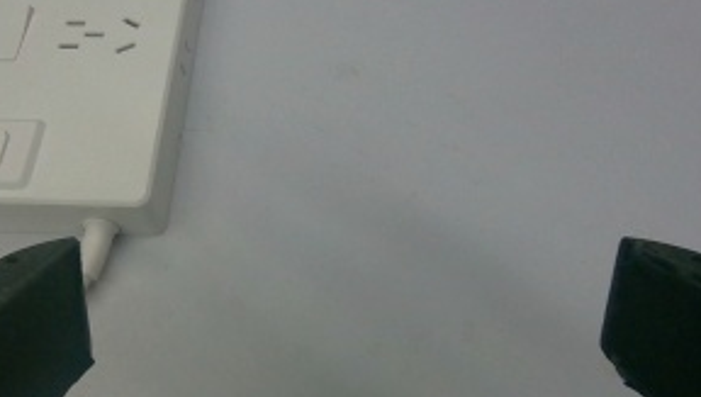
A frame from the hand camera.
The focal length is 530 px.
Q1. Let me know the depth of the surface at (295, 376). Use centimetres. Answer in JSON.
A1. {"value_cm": 17.3}

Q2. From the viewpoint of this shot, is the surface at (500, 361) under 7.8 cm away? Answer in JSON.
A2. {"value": false}

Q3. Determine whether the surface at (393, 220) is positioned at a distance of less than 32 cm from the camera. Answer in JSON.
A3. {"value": true}

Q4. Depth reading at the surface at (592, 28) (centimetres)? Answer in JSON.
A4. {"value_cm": 26.1}

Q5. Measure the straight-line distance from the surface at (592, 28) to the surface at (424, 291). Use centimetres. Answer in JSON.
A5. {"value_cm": 15.7}

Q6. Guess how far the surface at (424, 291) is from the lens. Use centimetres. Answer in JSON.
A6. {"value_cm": 19.2}

